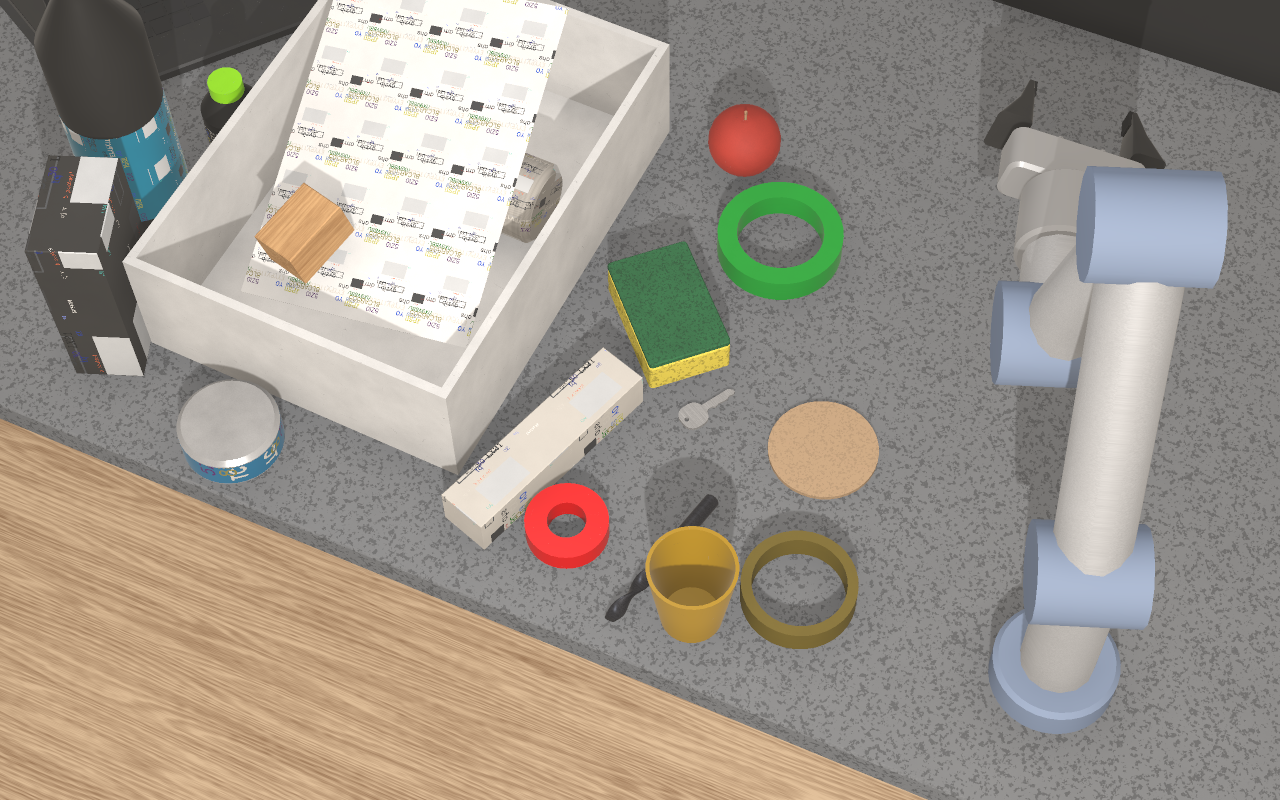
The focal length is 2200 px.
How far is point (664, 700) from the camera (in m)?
2.541
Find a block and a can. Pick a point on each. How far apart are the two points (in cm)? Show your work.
Block: at (304, 233), depth ≈ 179.2 cm
Can: at (230, 431), depth ≈ 180.0 cm
Gap in the image plane ≈ 17.3 cm
Depth gap = 180.0 − 179.2 = 0.8 cm
Straight-line distance = √(gap in the image plane² + depth gap²) = √(17.3² + 0.8²) = 17.3 cm
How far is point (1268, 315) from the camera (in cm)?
189.1
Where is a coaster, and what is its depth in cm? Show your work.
Pixel: (823, 450)
Edges: (768, 450), (878, 450)
Size in the image = 878 − 768 = 110 px
Real size ≈ 9.1 cm
Depth = focal length × real size / size in the image = 2200 × 9.1 / 110 = 182.0 cm
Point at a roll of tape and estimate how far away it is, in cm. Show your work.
Pixel: (804, 547)
Edges: (740, 590), (857, 590)
Size in the image = 857 − 740 = 117 px
Real size ≈ 9.2 cm
Depth = focal length × real size / size in the image = 2200 × 9.2 / 117 = 173.0 cm
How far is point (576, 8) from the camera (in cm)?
208.1
